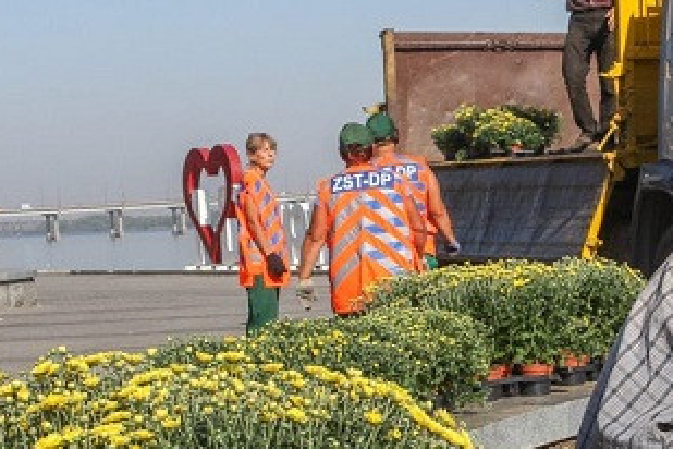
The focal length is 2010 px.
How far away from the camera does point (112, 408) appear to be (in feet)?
12.8

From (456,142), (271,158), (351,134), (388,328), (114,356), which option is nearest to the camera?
(114,356)

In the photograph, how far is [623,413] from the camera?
4.43 metres

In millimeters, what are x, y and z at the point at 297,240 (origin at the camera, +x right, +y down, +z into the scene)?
(-742, 313, 38425)

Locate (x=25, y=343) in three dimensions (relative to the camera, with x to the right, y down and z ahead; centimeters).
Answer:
(-286, 110, 1876)

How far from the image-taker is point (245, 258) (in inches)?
498

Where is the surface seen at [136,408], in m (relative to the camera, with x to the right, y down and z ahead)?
(-0.38, 0.35, 3.85)

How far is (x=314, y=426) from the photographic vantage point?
12.0 ft

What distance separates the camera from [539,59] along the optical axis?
673 inches

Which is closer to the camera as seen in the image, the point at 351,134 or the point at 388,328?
the point at 388,328

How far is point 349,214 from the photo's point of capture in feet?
35.2

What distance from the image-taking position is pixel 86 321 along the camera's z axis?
2204cm

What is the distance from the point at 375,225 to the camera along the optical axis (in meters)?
10.7

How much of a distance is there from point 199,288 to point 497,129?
14.0m

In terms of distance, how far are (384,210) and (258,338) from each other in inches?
143

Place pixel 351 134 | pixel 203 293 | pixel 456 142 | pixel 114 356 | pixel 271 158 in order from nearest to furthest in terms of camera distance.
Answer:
pixel 114 356 < pixel 351 134 < pixel 271 158 < pixel 456 142 < pixel 203 293

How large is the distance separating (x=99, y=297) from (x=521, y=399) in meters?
20.9

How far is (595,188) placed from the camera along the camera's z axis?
13604 mm

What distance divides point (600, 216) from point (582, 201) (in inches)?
15.7

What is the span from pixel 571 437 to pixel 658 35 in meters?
6.28

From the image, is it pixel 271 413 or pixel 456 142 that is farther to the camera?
pixel 456 142

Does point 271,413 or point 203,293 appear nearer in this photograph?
point 271,413

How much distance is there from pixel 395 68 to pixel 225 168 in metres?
3.81
